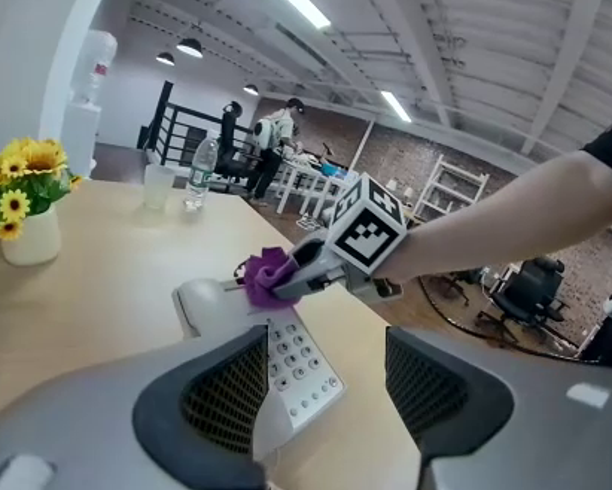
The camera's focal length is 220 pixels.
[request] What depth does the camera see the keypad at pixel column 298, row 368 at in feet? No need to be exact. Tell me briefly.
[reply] 1 ft.
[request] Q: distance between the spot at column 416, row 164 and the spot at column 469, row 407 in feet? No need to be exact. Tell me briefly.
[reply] That's roughly 18 ft.
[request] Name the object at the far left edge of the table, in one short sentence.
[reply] It is a white pot of yellow flowers.
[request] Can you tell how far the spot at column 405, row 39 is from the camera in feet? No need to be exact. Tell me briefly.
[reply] It's about 6 ft away.
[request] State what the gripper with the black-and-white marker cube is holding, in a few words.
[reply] A purple cloth.
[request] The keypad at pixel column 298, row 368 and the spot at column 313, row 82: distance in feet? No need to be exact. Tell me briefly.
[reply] Somewhere around 19 ft.
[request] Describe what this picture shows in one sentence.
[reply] A hand-held gripper with a marker cube presses a purple cloth against a white desk telephone on a light wooden table, with flowers, a bottle and a cup nearby and an open office space behind.
